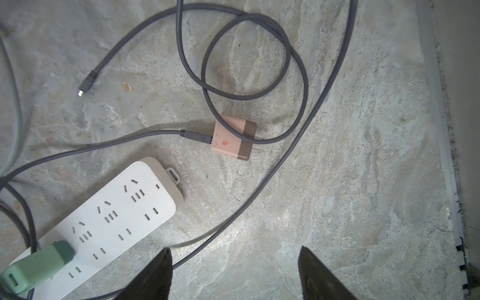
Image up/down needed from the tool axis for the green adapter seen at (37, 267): down
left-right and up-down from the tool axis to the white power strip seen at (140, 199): left by 10.8cm, then down by 3.8cm
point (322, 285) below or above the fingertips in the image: below
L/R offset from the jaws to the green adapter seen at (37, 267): left by 20.3cm
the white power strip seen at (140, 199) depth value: 19.5cm
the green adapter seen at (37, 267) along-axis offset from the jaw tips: 4.4cm
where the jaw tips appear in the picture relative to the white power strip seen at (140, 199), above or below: below
